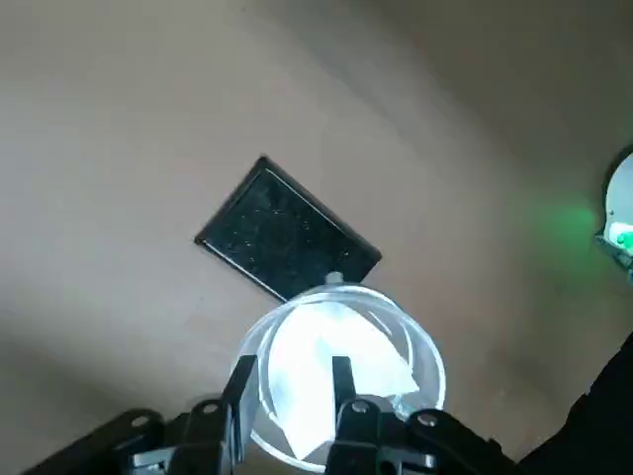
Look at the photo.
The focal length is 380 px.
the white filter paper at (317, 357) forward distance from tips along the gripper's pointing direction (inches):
0.7
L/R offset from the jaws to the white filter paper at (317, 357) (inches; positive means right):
0.3
